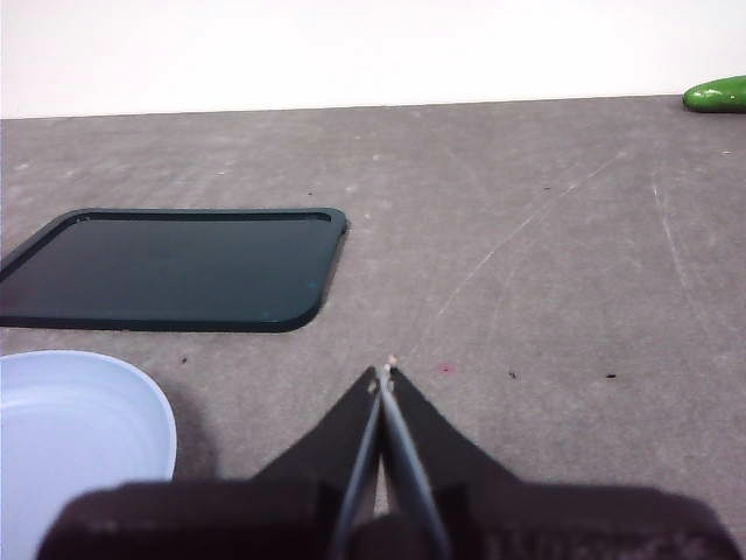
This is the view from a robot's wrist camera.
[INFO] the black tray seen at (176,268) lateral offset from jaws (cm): left 15.8
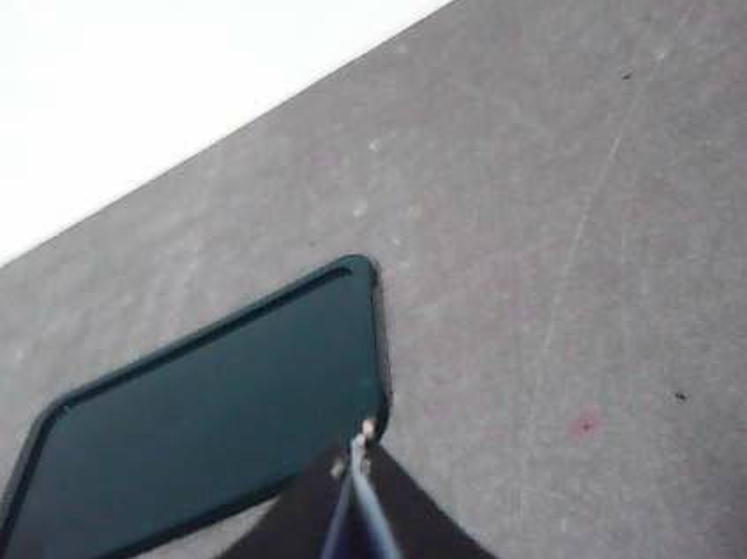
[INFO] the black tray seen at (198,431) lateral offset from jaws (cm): left 8.9
